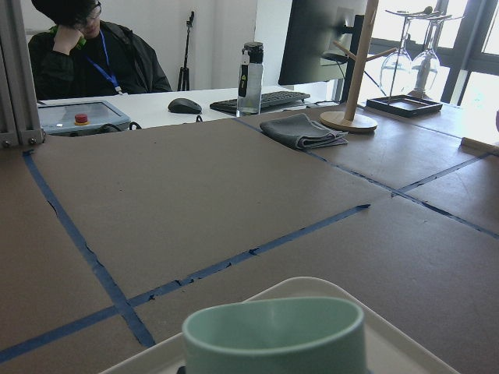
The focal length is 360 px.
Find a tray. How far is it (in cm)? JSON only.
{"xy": [404, 105], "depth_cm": 102.2}
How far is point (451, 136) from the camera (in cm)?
80.9
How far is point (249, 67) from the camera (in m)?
1.001
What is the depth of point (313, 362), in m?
0.125
